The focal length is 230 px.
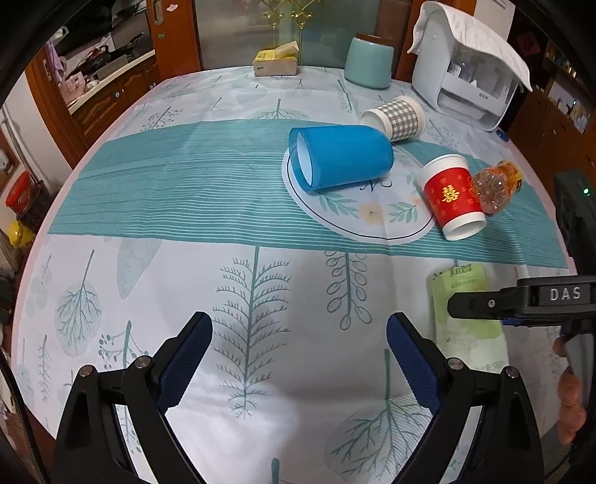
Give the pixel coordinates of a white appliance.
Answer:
(462, 75)

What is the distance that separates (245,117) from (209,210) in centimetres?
19.6

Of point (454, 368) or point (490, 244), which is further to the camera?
point (490, 244)

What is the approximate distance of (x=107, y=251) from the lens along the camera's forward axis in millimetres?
194

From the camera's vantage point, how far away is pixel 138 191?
23.5cm

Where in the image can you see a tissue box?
[276,60]

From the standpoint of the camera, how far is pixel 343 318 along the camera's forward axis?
0.176m

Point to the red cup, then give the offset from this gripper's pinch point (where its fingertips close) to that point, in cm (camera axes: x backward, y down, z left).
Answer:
(453, 196), offset (-5.6, -9.2, -15.7)

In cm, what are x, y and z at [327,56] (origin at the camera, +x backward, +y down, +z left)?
(-48.4, -57.4, -9.1)

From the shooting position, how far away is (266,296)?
182 millimetres

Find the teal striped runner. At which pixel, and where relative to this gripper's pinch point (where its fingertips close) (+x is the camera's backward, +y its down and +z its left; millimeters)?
(168, 186), offset (-108, -115, 155)

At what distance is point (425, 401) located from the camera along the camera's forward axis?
2.41 inches

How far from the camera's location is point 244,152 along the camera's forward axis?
0.268 meters

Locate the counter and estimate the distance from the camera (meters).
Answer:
(112, 261), 0.189 meters

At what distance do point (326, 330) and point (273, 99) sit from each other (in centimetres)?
38.8

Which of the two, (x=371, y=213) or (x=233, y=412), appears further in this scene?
(x=371, y=213)

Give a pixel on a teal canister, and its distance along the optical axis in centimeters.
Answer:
(369,63), 35.9 centimeters

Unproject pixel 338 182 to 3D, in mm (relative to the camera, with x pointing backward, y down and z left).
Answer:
(-217, -70, -42)

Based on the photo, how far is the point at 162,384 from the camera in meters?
0.060

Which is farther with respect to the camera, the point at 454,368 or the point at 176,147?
the point at 176,147

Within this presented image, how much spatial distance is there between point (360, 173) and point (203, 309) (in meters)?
0.195

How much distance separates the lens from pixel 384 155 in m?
0.213

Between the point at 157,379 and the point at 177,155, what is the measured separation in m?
0.298
